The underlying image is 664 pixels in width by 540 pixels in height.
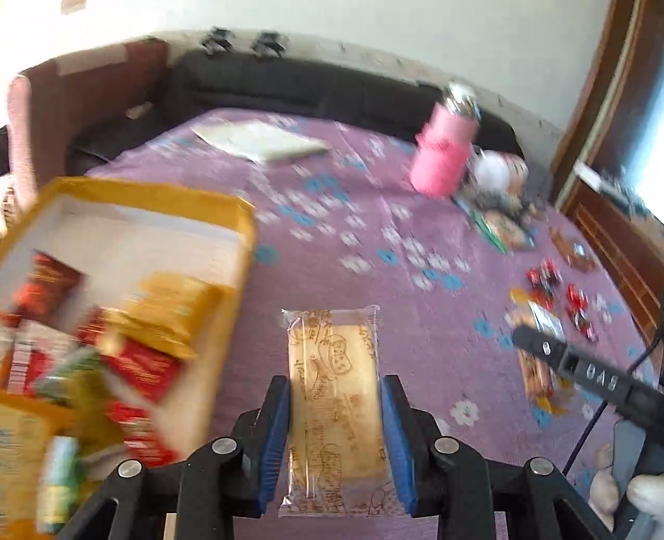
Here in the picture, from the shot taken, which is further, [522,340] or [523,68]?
[523,68]

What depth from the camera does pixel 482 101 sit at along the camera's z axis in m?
1.480

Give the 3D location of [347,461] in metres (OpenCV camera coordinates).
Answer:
(0.005, 0.064, 0.096)

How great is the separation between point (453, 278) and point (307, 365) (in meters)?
0.261

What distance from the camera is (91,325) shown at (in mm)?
174

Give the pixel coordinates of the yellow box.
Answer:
(241,229)

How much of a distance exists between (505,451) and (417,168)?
42.7cm

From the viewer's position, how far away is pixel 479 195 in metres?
0.508

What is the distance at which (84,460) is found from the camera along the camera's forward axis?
10.9 centimetres

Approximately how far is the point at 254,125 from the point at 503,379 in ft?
1.980

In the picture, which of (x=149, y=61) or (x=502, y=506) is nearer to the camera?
(x=502, y=506)

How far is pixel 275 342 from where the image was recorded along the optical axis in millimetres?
224

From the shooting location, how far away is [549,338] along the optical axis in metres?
0.177

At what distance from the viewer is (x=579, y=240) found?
0.543 m

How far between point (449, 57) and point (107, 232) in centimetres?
176.3

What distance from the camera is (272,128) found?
593mm

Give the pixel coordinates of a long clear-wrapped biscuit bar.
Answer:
[333,403]

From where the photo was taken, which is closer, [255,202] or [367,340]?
[367,340]

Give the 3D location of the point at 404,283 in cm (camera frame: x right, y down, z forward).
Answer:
(7.1, 1.3, 31.0)
